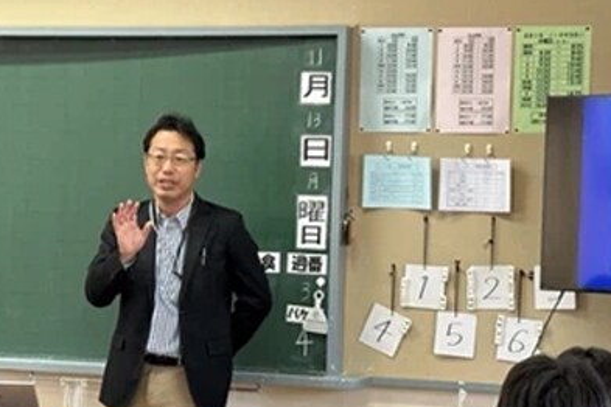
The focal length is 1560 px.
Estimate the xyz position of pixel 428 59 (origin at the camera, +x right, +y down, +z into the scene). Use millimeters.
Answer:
(444, -521, 5714)

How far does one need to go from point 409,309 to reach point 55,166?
4.79 feet

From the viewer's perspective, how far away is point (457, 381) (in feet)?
18.7

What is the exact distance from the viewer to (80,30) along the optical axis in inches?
234

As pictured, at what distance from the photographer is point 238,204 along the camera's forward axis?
5829 millimetres

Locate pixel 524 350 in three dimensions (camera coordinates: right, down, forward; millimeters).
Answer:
(786, 527, 5640)

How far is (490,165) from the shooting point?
18.5 ft

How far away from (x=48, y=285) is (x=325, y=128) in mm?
1240

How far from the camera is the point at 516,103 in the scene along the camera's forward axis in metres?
5.64

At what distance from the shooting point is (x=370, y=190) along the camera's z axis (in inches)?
227

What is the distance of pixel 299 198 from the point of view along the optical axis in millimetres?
5765

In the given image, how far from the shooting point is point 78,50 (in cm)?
597

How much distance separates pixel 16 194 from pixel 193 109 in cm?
78

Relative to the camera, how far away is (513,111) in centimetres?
564

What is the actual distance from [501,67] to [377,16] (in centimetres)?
50

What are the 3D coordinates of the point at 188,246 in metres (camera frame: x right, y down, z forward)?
(-0.41, 0.15, 5.46)

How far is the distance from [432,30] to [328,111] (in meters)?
0.47

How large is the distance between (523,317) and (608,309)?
30cm
